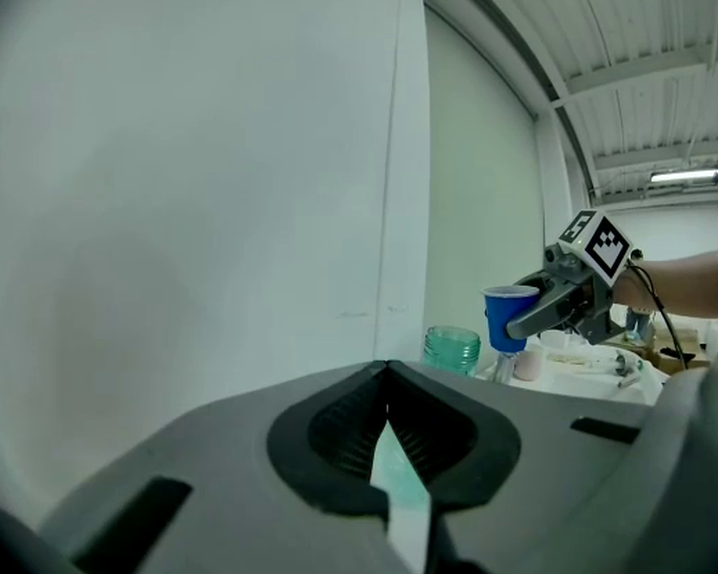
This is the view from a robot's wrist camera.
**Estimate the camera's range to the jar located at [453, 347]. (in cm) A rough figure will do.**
21

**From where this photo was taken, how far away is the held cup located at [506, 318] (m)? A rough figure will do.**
0.21

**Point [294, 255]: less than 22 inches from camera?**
yes

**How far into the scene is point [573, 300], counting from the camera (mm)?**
162

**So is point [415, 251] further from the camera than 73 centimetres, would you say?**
no

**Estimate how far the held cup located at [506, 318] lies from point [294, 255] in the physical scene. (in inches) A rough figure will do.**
10

